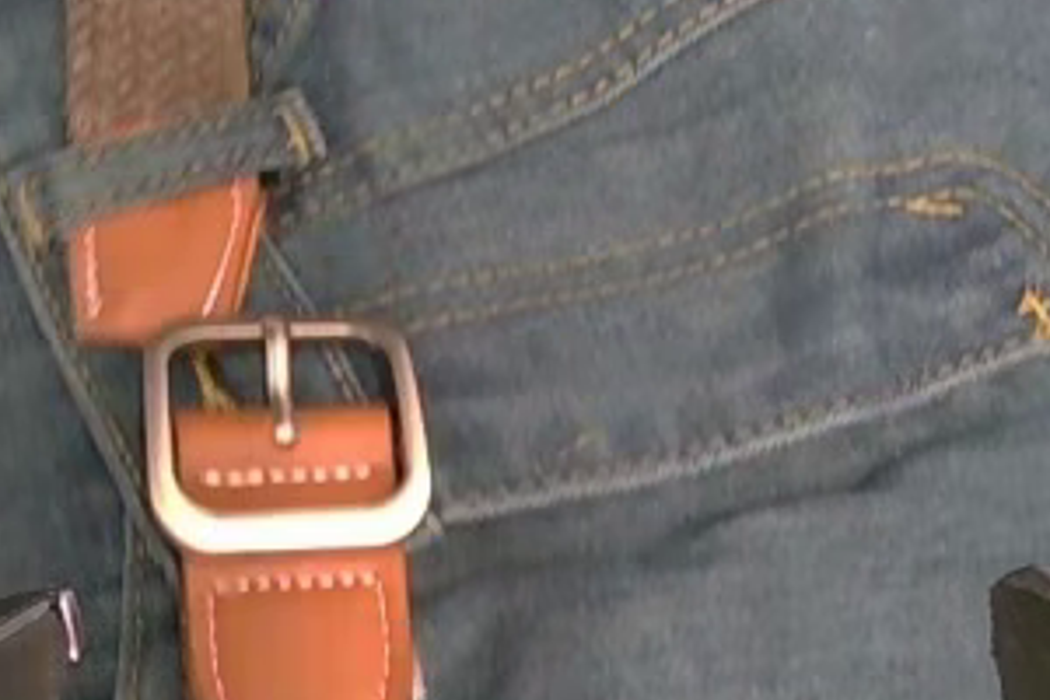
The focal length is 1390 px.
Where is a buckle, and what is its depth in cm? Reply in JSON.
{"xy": [383, 523], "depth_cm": 19.3}
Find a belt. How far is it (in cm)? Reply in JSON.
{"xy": [292, 505], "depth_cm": 19.3}
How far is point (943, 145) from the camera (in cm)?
24.3
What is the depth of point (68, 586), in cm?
21.7
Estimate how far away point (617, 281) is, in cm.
23.4
